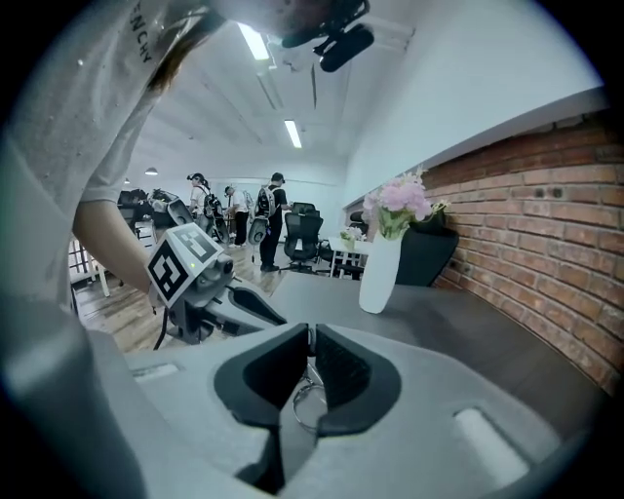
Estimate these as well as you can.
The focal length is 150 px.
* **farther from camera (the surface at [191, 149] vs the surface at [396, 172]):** the surface at [191, 149]
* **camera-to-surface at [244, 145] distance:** 3.87 m
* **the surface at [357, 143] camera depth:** 2.90 m
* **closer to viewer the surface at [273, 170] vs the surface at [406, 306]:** the surface at [406, 306]
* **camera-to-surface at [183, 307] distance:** 0.11 m
